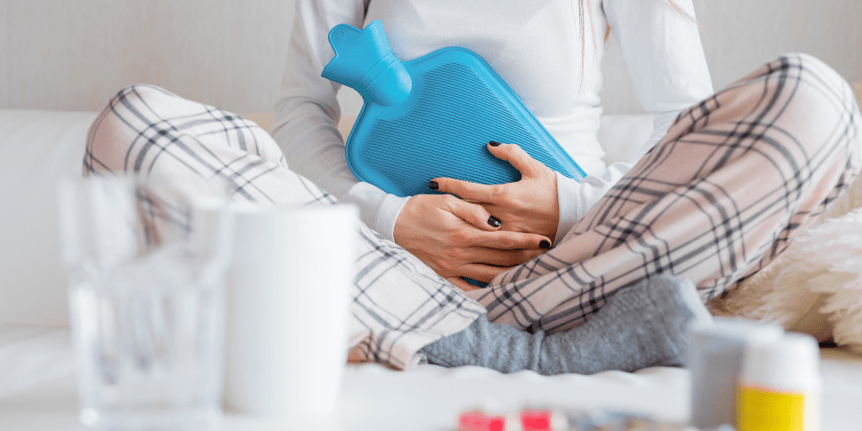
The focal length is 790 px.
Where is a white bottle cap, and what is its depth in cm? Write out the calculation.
Pixel: (782, 363)
Endpoints: (742, 367), (819, 359)
Apparent size = √((819 − 742)² + (367 − 359)²) = 77 px
True size ≈ 4.3 cm
Depth = focal length × true size / apparent size = 790 × 4.3 / 77 = 44.1 cm
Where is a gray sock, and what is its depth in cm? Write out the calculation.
Pixel: (587, 343)
Endpoints: (429, 361), (711, 317)
Apparent size = √((711 − 429)² + (361 − 317)²) = 285 px
True size ≈ 24.6 cm
Depth = focal length × true size / apparent size = 790 × 24.6 / 285 = 68.2 cm
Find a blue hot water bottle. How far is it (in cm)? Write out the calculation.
Pixel: (433, 115)
Endpoints: (321, 74), (582, 175)
Apparent size = √((582 − 321)² + (175 − 74)²) = 280 px
True size ≈ 33.2 cm
Depth = focal length × true size / apparent size = 790 × 33.2 / 280 = 93.7 cm
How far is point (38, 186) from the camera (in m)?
1.12
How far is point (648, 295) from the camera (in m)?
0.66
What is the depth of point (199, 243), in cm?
43.5
